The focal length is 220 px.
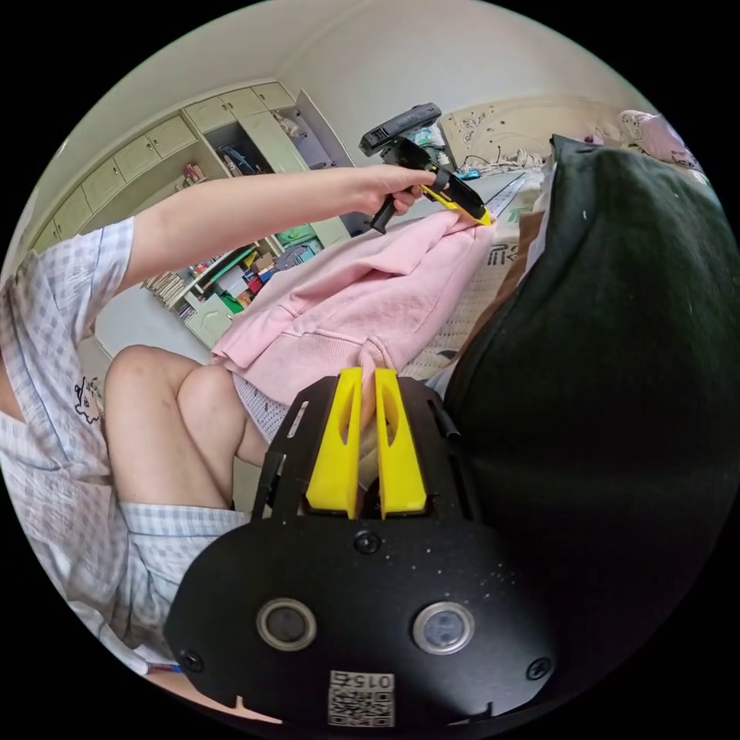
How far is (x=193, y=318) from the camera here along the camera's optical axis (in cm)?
142.3

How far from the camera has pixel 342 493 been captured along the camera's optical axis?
0.197 ft

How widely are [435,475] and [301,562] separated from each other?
0.047 metres

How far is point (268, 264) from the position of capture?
1.766 m

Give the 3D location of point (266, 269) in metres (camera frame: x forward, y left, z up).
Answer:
(1.758, 0.981, 0.973)

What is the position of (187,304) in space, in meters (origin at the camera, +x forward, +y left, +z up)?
(1.420, 1.584, 0.592)

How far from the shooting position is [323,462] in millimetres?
68

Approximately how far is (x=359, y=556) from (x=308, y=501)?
2.5 centimetres

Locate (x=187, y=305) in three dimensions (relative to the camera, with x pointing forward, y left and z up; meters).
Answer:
(1.421, 1.585, 0.585)

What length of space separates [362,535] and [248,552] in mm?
30

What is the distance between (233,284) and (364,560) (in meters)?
2.370

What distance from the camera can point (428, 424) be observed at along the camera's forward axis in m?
0.082

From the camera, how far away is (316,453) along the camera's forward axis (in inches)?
2.81

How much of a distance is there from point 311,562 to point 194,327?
2070 millimetres

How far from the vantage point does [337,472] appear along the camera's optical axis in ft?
0.217

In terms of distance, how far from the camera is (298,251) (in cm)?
142.9

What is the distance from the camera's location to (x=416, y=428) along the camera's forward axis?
0.264 feet
